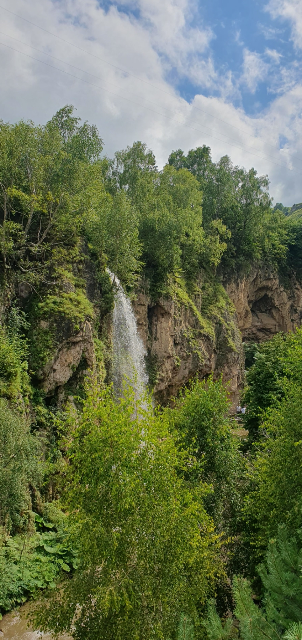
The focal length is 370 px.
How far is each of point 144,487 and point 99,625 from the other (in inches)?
116

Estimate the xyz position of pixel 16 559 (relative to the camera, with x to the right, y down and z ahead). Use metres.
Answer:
(-5.22, 9.30, 14.71)

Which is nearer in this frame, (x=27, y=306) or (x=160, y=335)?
(x=27, y=306)

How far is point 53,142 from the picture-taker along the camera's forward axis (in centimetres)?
2381

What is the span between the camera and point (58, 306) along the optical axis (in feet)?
75.1

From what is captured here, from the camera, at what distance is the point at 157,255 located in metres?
35.4

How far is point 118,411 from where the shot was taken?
34.1 feet

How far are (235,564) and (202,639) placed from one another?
4.67m

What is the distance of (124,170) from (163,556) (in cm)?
4232

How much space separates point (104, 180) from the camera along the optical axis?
44.6m

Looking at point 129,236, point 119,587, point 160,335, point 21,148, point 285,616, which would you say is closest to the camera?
point 285,616

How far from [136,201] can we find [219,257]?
40.3 feet

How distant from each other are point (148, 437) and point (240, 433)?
2886cm

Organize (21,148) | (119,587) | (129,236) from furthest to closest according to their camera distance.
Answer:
(129,236)
(21,148)
(119,587)

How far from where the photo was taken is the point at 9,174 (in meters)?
22.0

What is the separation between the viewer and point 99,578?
856 cm

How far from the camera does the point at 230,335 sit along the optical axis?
140 ft

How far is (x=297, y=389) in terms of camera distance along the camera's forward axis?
12867 mm

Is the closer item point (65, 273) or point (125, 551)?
point (125, 551)

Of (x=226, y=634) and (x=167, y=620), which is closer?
(x=226, y=634)

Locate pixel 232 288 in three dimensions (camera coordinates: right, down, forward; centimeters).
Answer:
(1069, -411, 4852)

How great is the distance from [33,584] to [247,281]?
1727 inches

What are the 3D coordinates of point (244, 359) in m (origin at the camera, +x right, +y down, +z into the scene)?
(11.35, 4.78, 45.35)
